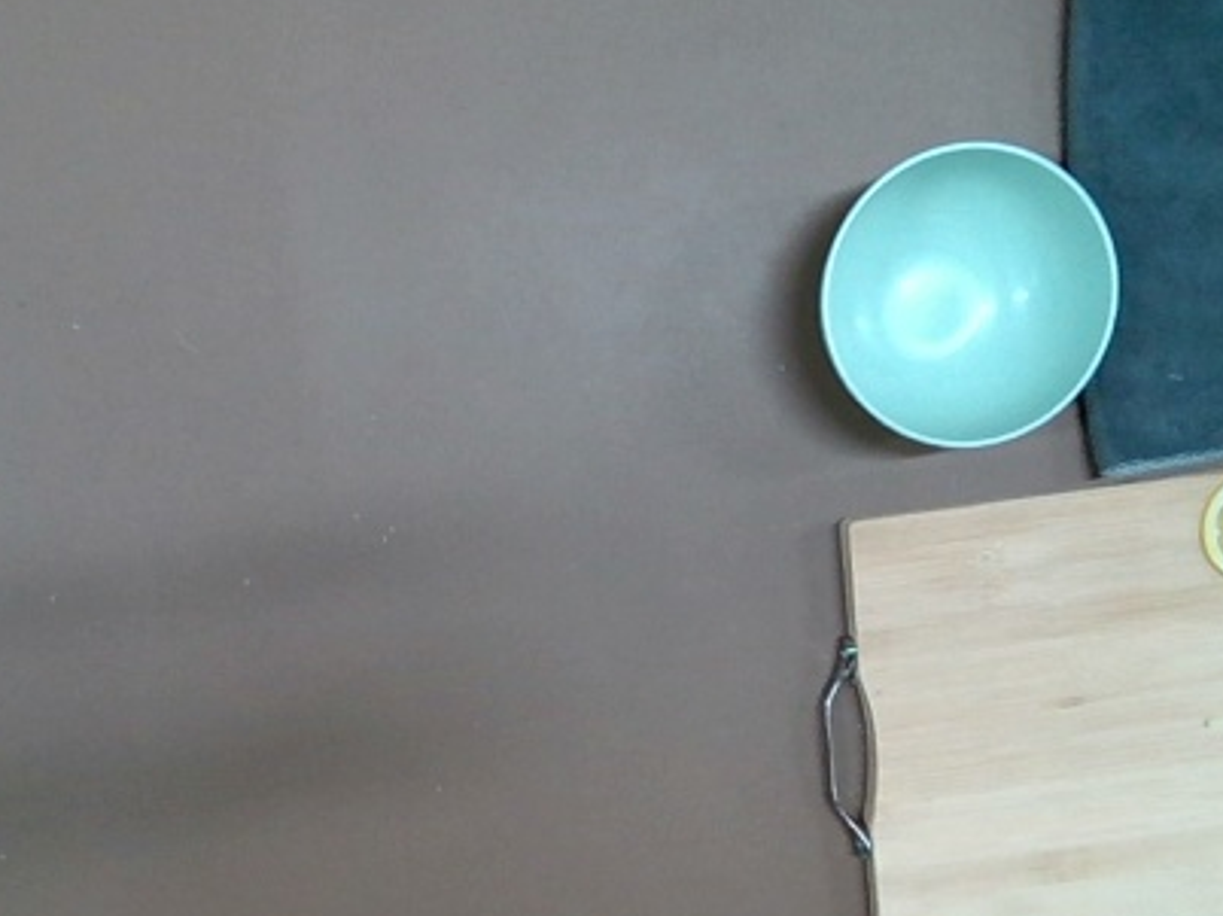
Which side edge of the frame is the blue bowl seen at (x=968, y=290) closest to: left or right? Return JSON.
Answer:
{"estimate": "right"}
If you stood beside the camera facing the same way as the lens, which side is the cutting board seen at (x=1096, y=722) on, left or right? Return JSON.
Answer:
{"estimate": "right"}
